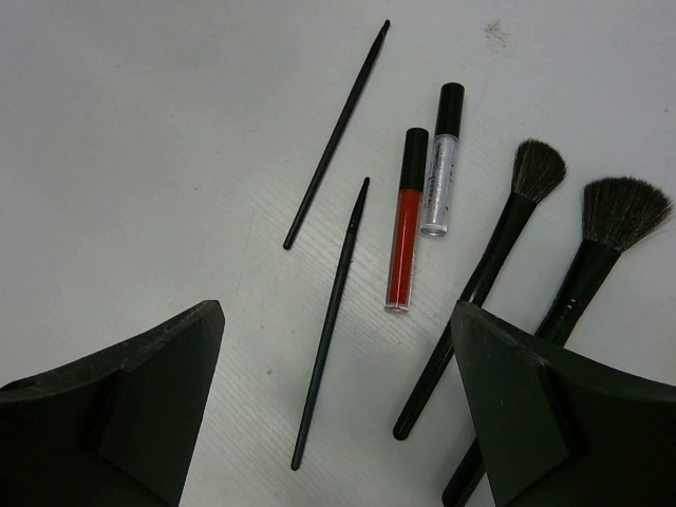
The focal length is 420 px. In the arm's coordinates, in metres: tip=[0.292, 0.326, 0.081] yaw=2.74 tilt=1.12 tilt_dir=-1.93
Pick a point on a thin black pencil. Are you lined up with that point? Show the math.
Thin black pencil: pixel (330, 327)
Spot straight below the gripper: (349, 327)
Error right in the picture ~ -0.010 m
Error up in the picture ~ 0.000 m
Picture right, in the arm's axes = (cos(yaw), sin(yaw)) = (cos(2.74), sin(2.74)) = (-0.920, 0.391)
Picture up, in the arm's axes = (-sin(yaw), cos(yaw)) = (-0.391, -0.920)
Move = error right * picture right + error up * picture up = -0.010 * (-0.920, 0.391) + 0.000 * (-0.391, -0.920) = (0.009, -0.004) m
New position = tip + move = (0.292, 0.326) + (0.009, -0.004) = (0.301, 0.322) m
Distance to move = sqrt(0.009**2 + (-0.004)**2) = 0.010 m
Lined up (within 0.02 m)? 0.010 < 0.02, so yes
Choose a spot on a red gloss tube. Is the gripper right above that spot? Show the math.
Red gloss tube: pixel (402, 243)
Spot straight below the gripper: (349, 327)
Error right in the picture ~ 0.030 m
Error up in the picture ~ 0.043 m
Picture right, in the arm's axes = (cos(yaw), sin(yaw)) = (cos(2.74), sin(2.74)) = (-0.920, 0.391)
Picture up, in the arm's axes = (-sin(yaw), cos(yaw)) = (-0.391, -0.920)
Move = error right * picture right + error up * picture up = 0.030 * (-0.920, 0.391) + 0.043 * (-0.391, -0.920) = (-0.044, -0.028) m
New position = tip + move = (0.292, 0.326) + (-0.044, -0.028) = (0.248, 0.298) m
Distance to move = sqrt((-0.044)**2 + (-0.028)**2) = 0.052 m
Lined up (within 0.02 m)? 0.052 >= 0.02, so no
